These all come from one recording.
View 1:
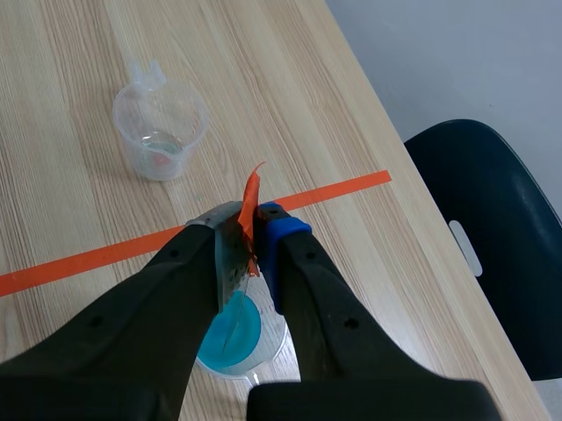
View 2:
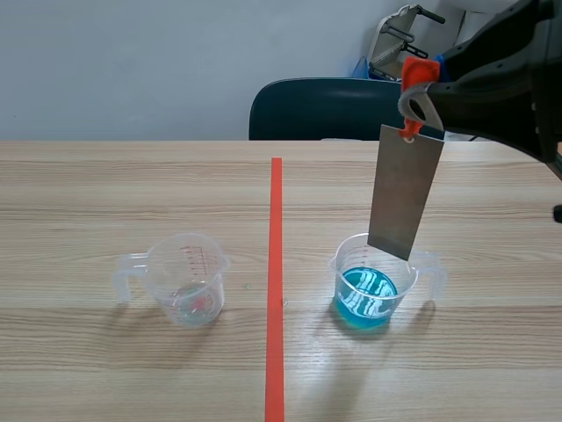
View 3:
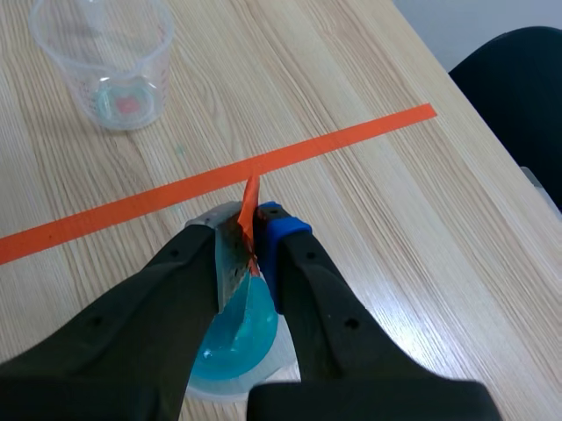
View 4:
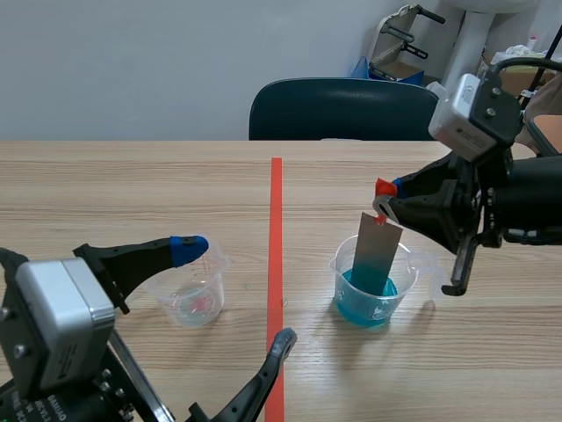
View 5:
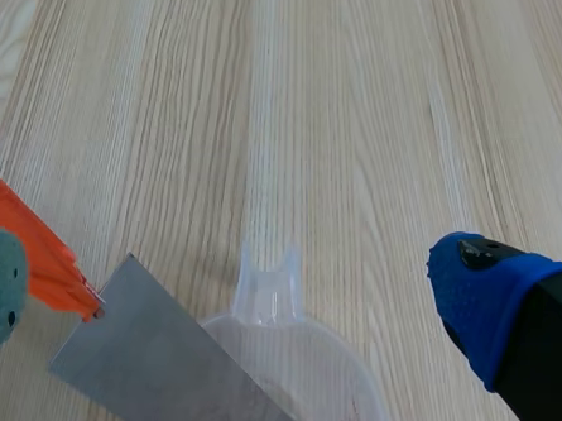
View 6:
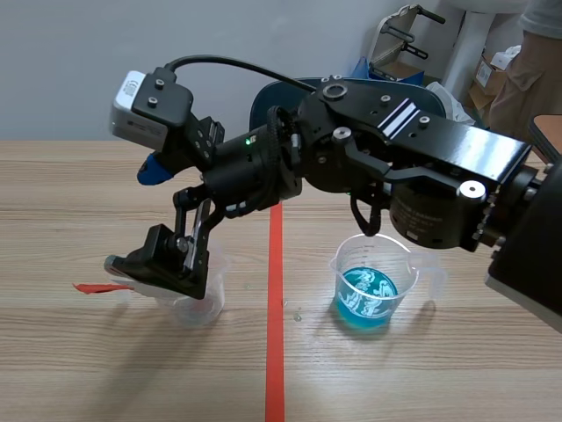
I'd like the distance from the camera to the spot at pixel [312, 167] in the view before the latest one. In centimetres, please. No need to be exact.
35 centimeters.
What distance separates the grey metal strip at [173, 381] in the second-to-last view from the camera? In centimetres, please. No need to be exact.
18 centimeters.
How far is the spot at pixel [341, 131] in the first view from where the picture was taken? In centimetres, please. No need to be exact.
55 centimeters.
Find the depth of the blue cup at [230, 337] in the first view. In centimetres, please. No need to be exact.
37 centimeters.
